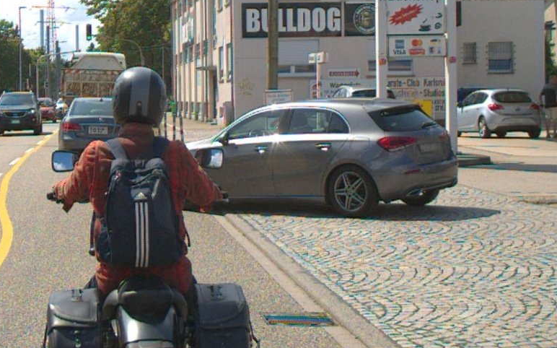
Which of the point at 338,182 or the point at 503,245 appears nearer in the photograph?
the point at 503,245

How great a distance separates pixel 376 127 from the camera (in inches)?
575

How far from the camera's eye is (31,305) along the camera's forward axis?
28.6ft

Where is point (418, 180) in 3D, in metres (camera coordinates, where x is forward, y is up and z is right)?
(14.37, -0.07, 1.67)

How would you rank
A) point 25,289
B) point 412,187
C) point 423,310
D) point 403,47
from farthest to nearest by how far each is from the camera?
point 403,47 > point 412,187 > point 25,289 > point 423,310

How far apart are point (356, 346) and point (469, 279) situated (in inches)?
93.5

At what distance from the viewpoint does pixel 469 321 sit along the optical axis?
8.15 metres

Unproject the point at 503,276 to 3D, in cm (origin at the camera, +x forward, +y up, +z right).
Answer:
(984, -78, 180)

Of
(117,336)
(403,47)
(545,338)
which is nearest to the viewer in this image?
(117,336)

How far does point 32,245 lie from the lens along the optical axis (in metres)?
12.0

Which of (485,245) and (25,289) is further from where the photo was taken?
(485,245)

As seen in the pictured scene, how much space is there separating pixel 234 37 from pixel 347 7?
16.4ft

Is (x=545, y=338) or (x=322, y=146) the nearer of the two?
(x=545, y=338)

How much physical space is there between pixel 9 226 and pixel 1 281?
392 centimetres

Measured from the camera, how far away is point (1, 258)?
451 inches

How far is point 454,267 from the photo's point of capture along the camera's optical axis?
34.4 ft

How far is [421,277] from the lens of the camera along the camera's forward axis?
9.90 m

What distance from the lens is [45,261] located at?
35.7ft

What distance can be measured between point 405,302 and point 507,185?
34.4ft

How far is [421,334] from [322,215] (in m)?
7.26

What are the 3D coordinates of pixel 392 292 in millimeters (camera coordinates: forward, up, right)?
(9245, -869, 863)

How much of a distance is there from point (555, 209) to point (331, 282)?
5.96 meters

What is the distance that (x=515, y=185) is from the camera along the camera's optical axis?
62.3 ft
